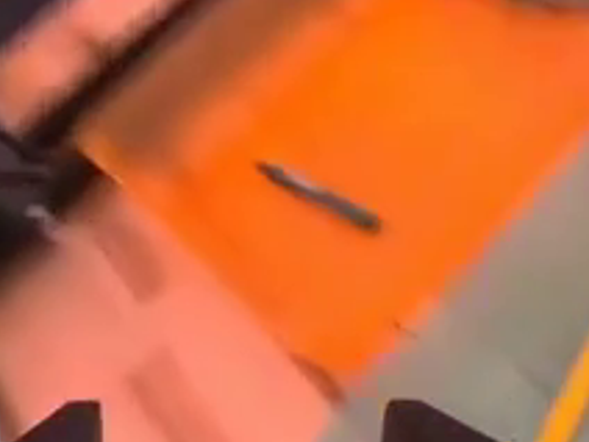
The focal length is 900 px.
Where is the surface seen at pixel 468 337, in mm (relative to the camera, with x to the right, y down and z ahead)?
(75, 52, 407)

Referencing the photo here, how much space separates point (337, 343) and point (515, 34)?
7.72 inches

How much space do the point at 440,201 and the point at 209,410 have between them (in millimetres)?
152

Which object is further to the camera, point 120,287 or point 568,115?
point 120,287

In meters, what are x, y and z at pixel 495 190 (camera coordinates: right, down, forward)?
(0.094, -0.014, 0.447)

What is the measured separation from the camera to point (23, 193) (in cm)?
54.2

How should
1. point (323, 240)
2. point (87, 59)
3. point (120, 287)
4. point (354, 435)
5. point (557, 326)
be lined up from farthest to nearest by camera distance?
point (87, 59)
point (120, 287)
point (323, 240)
point (557, 326)
point (354, 435)

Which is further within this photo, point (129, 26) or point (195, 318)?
point (129, 26)

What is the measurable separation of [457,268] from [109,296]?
19.7 cm

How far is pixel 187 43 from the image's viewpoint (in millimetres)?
526

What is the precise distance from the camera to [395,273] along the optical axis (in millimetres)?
439

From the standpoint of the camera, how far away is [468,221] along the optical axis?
44.1cm

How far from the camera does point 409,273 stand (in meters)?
0.437

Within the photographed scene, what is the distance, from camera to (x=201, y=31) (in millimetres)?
529

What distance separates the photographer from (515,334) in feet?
1.313

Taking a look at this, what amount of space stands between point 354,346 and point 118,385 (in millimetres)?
130

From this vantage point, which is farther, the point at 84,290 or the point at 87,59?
the point at 87,59

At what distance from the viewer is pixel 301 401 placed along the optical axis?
420 millimetres

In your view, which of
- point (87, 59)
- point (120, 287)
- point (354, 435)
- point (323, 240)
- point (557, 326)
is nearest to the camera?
point (354, 435)

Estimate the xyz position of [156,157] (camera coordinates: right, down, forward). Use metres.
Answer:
(-0.083, -0.038, 0.536)

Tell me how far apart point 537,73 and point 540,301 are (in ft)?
0.434

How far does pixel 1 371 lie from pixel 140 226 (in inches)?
4.62

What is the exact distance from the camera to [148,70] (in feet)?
1.699
